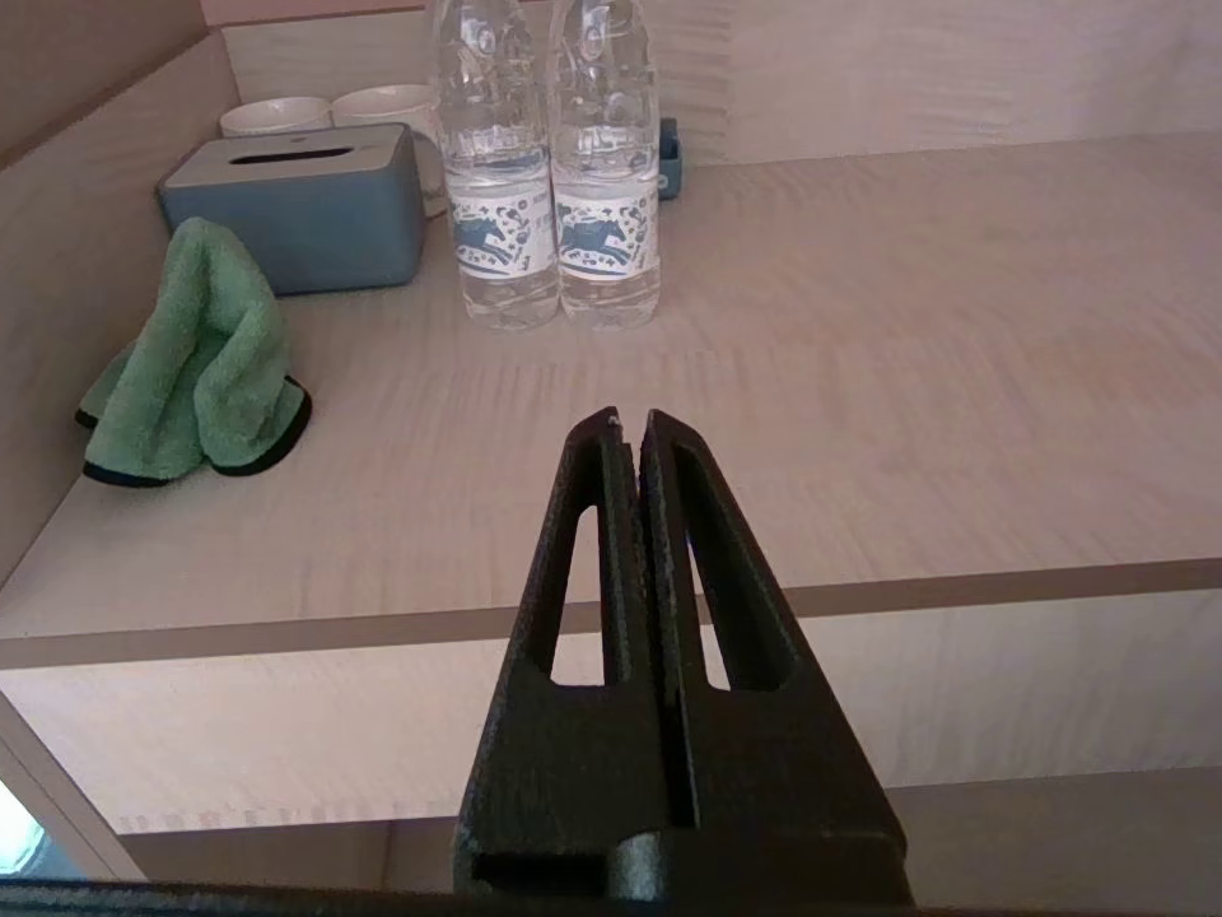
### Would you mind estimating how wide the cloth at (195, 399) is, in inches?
It's about 3.7 in across.

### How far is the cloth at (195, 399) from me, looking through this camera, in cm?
43.3 cm, roughly.

